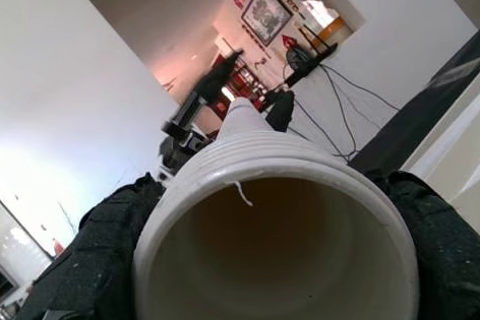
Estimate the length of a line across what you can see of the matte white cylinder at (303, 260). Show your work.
Actual span ≈ 4.5 cm
Edge pixels: (134, 260), (415, 260)
Apparent span = 415 - 134 = 281 px
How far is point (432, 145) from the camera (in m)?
0.438
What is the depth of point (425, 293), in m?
0.065
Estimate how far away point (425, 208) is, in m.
0.073
